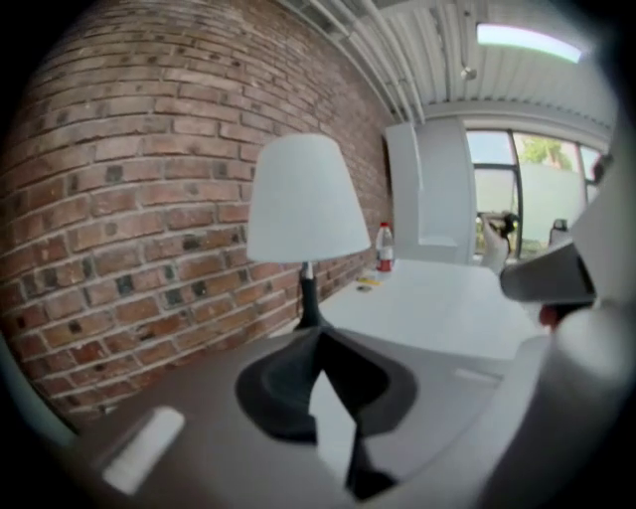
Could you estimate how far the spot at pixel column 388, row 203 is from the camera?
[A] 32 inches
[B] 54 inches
[B] 54 inches
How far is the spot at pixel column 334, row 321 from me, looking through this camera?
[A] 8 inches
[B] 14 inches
[B] 14 inches
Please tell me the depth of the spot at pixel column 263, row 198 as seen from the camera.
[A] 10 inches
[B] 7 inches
[B] 7 inches
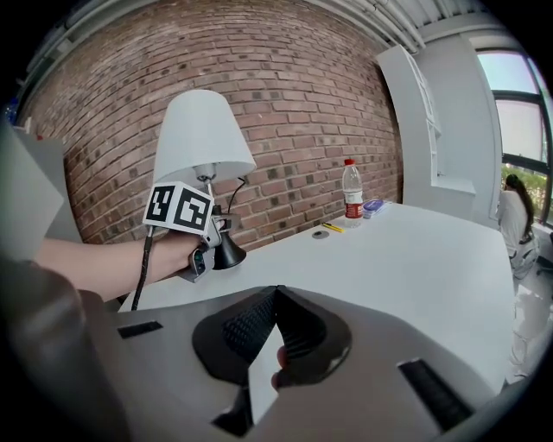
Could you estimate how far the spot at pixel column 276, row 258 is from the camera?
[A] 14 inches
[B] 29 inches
[A] 14 inches
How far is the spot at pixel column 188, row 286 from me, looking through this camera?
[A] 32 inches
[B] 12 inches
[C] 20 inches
[B] 12 inches
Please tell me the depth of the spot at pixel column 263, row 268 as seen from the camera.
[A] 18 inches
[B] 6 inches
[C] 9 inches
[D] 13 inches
[D] 13 inches
